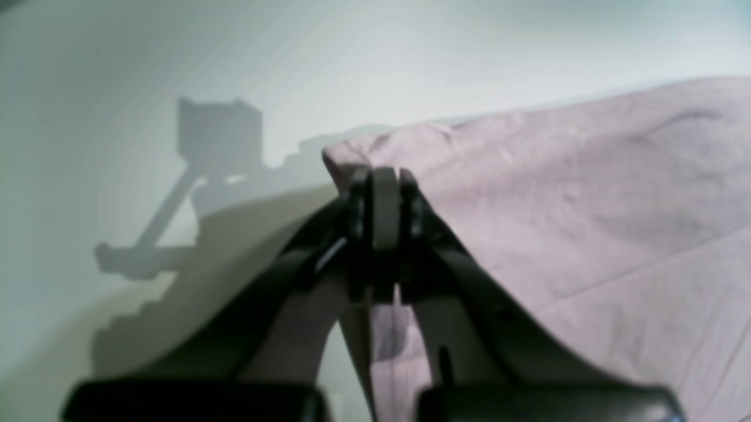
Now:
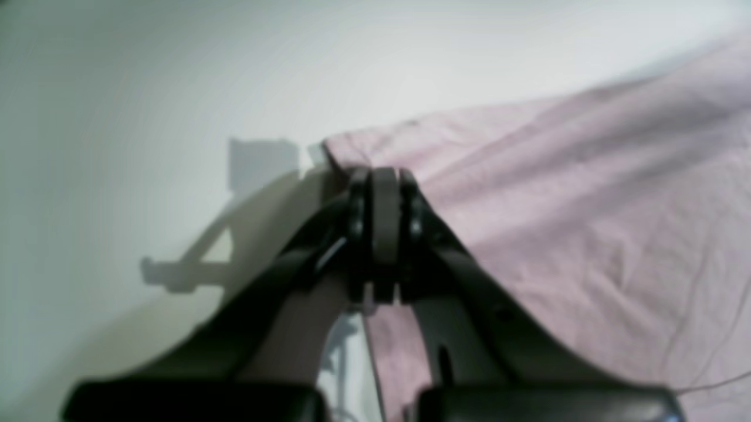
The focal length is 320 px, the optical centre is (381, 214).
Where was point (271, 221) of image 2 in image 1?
hidden
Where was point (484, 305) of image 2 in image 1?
on the gripper
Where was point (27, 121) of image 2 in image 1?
out of view
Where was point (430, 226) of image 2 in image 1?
on the gripper
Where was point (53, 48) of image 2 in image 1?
out of view
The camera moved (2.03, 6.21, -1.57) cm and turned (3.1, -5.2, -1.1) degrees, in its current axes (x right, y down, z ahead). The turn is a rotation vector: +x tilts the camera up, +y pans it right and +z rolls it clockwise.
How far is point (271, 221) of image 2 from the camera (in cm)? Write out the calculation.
Same point in image 1: hidden, so can't triangulate
Estimated depth ≈ 20.3 cm
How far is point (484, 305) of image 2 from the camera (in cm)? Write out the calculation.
Same point in image 1: it moves with the camera, so can't triangulate
Estimated depth ≈ 6.3 cm
